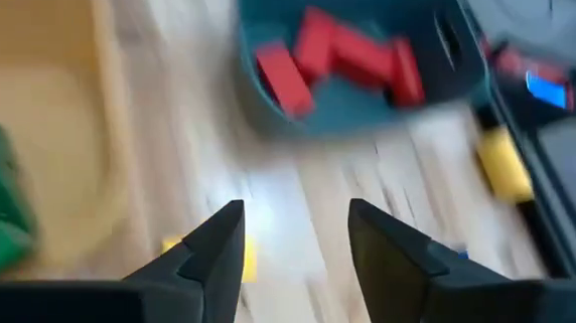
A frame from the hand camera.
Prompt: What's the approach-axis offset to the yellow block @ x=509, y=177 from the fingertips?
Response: Estimated 19.9 centimetres.

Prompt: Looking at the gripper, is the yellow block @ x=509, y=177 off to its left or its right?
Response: Confirmed: right.

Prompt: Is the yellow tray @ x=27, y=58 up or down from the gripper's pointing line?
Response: It's up in the gripper's frame.

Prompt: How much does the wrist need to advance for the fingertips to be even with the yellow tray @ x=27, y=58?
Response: I'd say 16.3 centimetres.

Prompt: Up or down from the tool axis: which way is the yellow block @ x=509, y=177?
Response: It's down in the gripper's frame.

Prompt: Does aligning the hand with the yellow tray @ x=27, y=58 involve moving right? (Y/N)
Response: N.

